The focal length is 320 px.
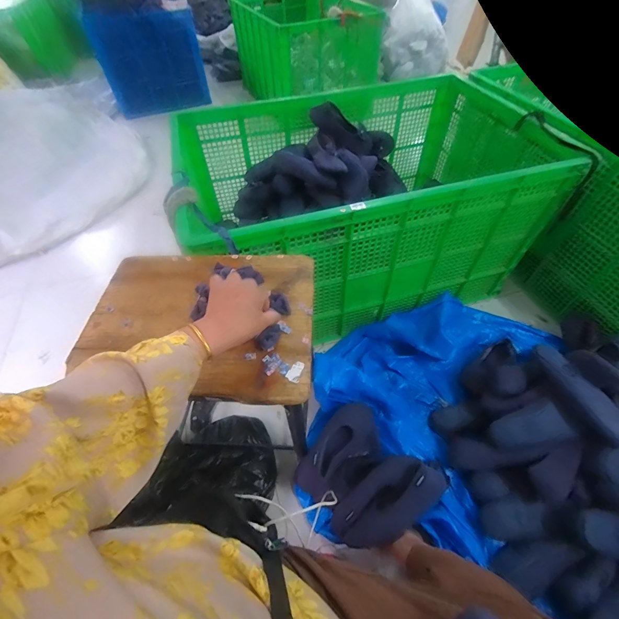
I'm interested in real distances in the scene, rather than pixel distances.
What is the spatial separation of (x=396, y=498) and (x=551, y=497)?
13.99 inches

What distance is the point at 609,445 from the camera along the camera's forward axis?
698 mm

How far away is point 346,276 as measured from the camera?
87.8cm

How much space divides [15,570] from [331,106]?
49.61 inches

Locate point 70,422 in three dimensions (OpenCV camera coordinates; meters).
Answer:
(-0.224, 0.106, 0.296)

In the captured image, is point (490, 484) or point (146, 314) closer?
point (146, 314)

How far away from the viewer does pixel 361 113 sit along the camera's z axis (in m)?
1.184

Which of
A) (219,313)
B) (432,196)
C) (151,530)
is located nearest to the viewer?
(151,530)

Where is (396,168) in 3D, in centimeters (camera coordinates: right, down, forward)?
(39.4, -63.7, 142.6)

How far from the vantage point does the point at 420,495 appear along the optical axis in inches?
27.66

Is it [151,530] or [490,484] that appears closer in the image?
[151,530]

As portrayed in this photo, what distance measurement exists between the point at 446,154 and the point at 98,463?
153.4 centimetres

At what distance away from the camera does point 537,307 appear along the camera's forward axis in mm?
1212

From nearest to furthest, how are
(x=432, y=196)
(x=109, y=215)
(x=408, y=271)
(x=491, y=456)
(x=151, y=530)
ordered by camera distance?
(x=151, y=530) < (x=432, y=196) < (x=491, y=456) < (x=408, y=271) < (x=109, y=215)

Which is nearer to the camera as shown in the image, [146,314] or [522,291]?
[146,314]

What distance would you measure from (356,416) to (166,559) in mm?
566

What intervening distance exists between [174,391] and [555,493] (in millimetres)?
865

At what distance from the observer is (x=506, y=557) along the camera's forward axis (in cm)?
72.5

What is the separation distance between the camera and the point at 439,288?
1070 millimetres

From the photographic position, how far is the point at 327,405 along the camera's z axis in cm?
89.7

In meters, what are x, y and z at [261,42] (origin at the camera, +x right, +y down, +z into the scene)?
(-0.304, -1.702, 2.007)

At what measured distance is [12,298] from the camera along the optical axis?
134.6 centimetres

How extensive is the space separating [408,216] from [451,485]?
0.695m
